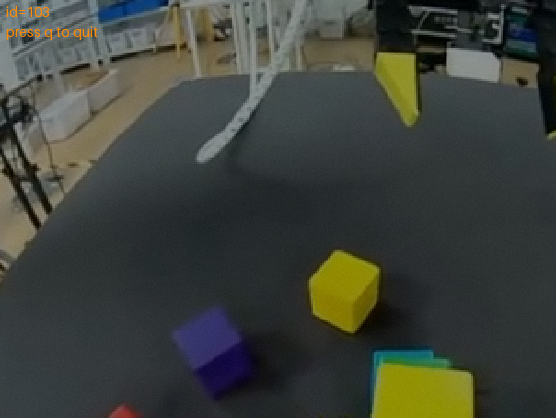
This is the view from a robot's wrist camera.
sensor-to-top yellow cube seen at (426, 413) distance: 9.7 cm
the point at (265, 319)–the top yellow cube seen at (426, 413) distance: 15.4 cm
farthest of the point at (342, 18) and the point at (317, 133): The point at (342, 18)
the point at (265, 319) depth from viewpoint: 24.2 cm
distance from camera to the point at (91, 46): 371.7 cm
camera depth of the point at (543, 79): 19.8 cm
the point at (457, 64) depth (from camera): 222.2 cm
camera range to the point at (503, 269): 24.6 cm
